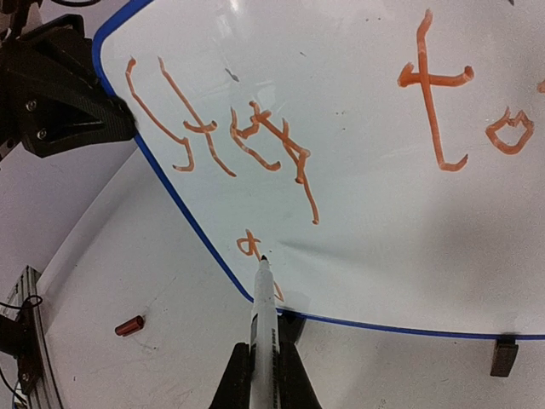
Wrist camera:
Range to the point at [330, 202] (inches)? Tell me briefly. Somewhere near 4.6 inches.
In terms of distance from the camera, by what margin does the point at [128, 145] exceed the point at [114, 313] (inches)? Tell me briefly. It's 10.2 inches farther away.
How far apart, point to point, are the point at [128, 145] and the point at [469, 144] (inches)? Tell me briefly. Approximately 24.9 inches.
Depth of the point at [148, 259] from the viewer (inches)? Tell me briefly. About 13.7 inches from the camera.
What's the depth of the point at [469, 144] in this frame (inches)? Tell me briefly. The depth is 3.0 inches.
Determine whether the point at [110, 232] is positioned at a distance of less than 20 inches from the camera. yes
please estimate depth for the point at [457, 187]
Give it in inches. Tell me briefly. Roughly 3.4 inches.
